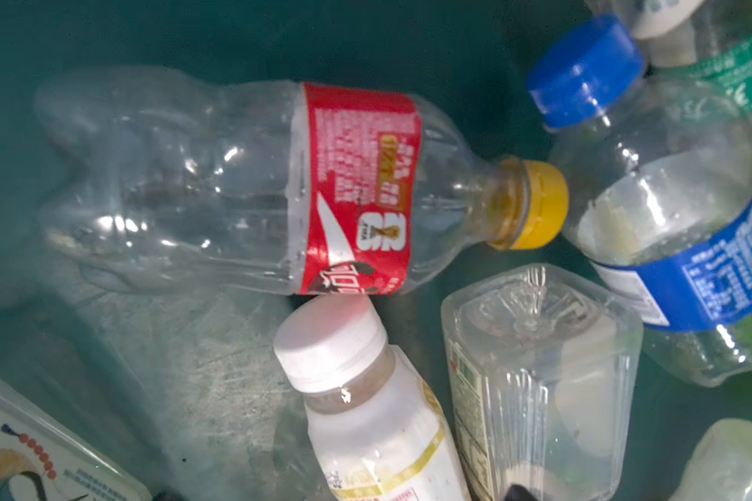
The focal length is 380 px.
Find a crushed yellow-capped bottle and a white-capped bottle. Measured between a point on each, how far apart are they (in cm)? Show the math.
Crushed yellow-capped bottle: pixel (271, 185), depth ≈ 9.8 cm
White-capped bottle: pixel (388, 462), depth ≈ 13.0 cm
Gap in the image plane ≈ 8.7 cm
Depth gap = 13.0 − 9.8 = 3.2 cm
Distance = √(gap in the image plane² + depth gap²) = √(8.7² + 3.2²) = 9.3 cm
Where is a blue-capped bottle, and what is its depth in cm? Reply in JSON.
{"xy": [671, 221], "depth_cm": 12.8}
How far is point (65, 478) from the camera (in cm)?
14.0
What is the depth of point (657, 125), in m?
0.124
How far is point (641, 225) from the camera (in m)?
0.133
